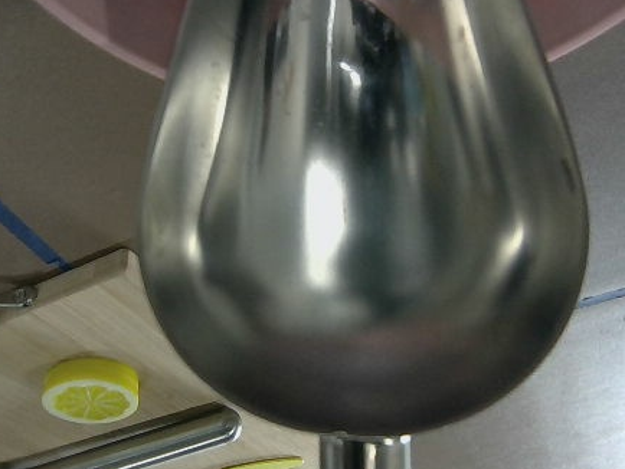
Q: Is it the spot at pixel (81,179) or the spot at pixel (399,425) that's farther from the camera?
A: spot at pixel (81,179)
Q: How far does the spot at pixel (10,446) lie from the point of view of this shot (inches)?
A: 19.6
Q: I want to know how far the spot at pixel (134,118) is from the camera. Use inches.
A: 11.8
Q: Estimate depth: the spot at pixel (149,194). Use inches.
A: 4.6
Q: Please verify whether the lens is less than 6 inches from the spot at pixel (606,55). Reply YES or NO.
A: NO.
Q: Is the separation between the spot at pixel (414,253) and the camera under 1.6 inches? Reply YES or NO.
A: NO.
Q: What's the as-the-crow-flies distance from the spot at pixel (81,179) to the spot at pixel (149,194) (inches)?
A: 8.9
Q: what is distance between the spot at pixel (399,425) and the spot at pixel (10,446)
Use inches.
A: 18.8
